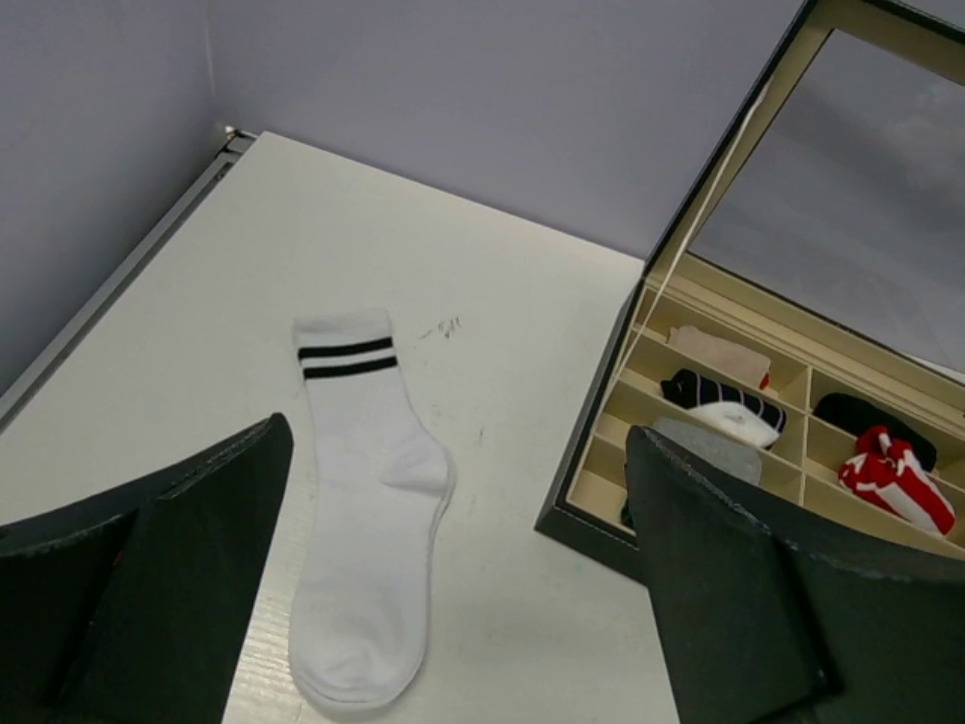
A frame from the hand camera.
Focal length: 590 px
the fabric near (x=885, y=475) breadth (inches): 1.7
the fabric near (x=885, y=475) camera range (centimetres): 43.7
